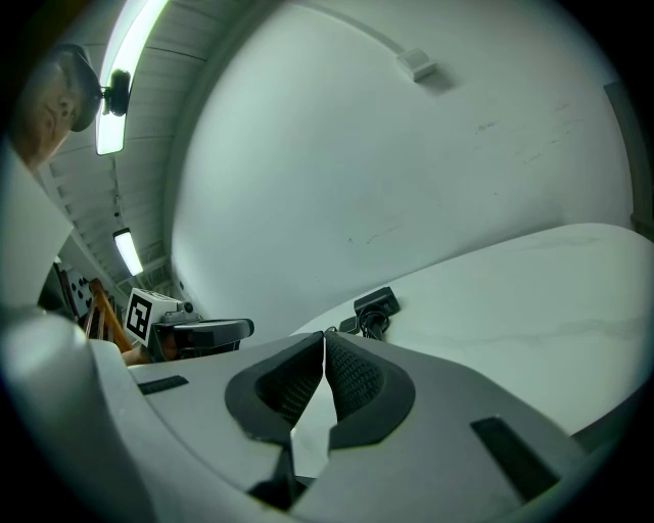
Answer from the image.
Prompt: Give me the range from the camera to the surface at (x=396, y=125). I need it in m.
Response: 0.353

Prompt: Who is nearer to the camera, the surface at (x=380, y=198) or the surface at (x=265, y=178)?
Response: surface at (x=380, y=198)

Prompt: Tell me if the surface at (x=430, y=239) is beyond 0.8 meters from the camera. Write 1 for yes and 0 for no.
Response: 0

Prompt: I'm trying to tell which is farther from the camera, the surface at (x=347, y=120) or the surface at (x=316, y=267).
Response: surface at (x=316, y=267)

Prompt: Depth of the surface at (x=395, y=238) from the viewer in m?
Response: 0.506

